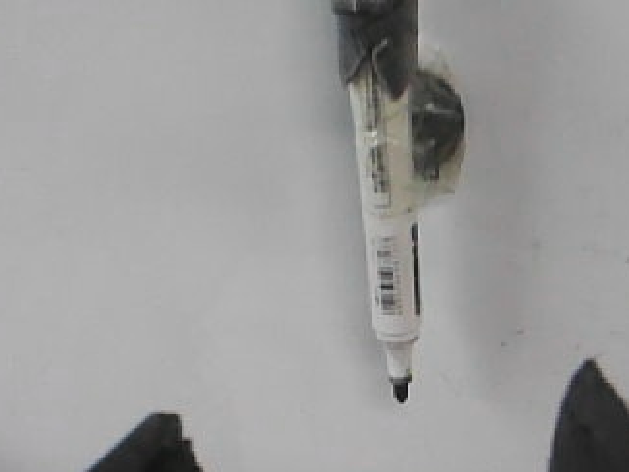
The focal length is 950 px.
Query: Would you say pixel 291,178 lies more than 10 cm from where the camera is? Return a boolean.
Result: True
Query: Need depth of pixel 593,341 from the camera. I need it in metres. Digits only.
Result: 0.278
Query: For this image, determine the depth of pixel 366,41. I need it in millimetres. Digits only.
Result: 237
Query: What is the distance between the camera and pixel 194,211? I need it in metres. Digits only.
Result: 0.303
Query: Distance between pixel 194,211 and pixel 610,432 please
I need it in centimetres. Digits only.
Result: 21.1
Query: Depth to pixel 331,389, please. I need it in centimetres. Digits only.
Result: 31.3
